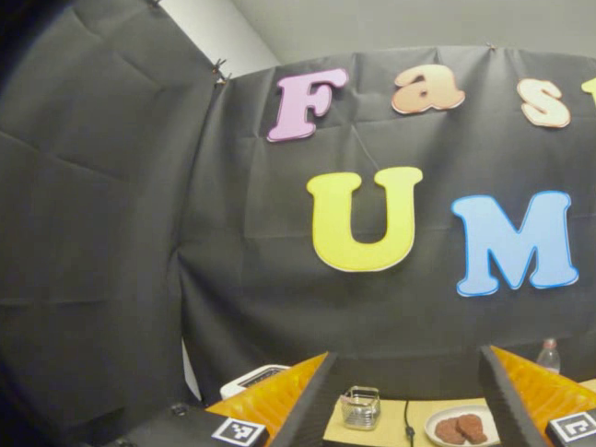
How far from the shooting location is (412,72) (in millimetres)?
979

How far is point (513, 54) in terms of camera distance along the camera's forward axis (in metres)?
0.842

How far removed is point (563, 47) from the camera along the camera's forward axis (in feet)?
4.386

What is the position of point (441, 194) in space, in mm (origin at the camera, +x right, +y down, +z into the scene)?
(411, -100, 772)

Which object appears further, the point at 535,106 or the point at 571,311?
the point at 535,106

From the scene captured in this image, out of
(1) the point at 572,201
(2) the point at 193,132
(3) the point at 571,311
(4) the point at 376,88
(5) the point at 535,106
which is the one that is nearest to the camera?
(3) the point at 571,311

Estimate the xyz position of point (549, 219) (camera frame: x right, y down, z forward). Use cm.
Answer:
(69.2, -1.3, 60.1)

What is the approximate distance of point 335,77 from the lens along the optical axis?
111.6 cm

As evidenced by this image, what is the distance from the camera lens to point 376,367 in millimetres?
727

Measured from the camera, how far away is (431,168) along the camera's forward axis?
0.811 metres

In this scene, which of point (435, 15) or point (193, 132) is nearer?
point (193, 132)

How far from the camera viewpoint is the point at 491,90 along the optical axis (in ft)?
2.688

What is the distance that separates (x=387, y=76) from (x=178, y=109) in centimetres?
93.5

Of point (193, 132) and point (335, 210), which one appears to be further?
point (193, 132)

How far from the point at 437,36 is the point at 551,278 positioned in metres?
2.611

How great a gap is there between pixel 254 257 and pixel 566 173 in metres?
1.053

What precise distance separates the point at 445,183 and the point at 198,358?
1.095m

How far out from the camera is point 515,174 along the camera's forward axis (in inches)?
27.07

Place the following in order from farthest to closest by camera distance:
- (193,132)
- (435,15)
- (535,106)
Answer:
(435,15) > (193,132) > (535,106)

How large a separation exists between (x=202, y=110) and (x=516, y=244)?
1.472 m

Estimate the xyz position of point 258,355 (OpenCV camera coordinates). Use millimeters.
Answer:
(-163, 477, 882)

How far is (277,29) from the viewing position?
238.6 centimetres

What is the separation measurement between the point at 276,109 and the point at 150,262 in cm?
83.4
